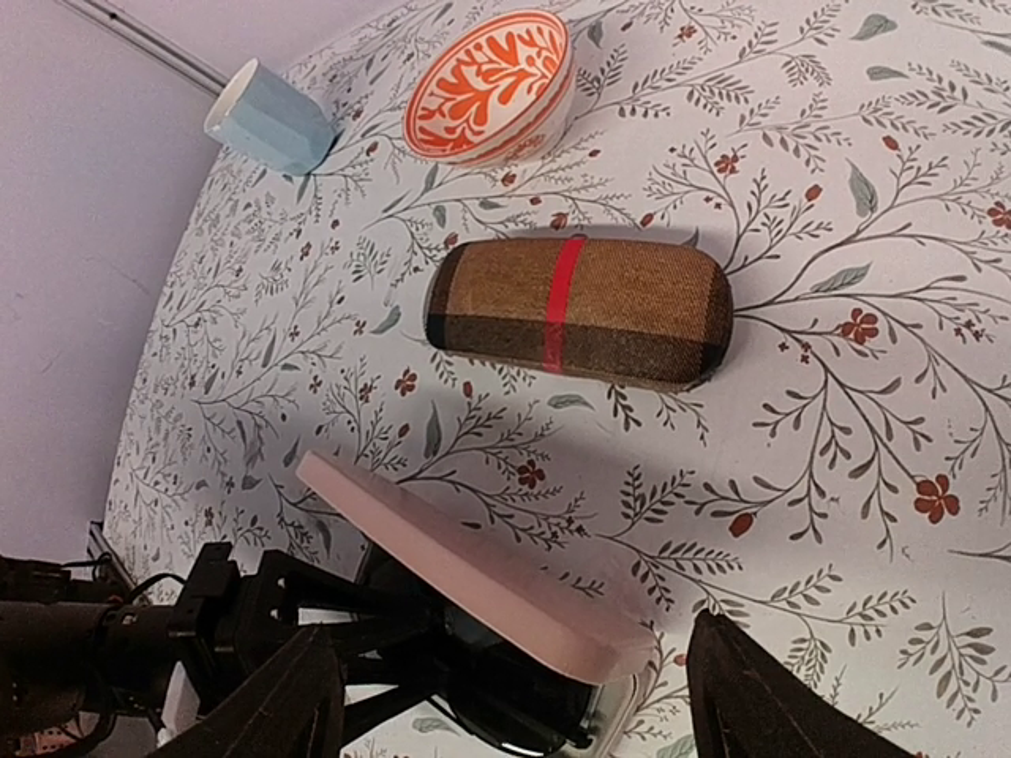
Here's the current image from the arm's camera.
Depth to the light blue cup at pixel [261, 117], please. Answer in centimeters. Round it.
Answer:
40 cm.
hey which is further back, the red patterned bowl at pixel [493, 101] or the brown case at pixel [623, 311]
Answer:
The red patterned bowl.
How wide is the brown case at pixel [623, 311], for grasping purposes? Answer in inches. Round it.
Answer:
2 in.
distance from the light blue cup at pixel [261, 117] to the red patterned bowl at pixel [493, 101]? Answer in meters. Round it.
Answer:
0.22 m.
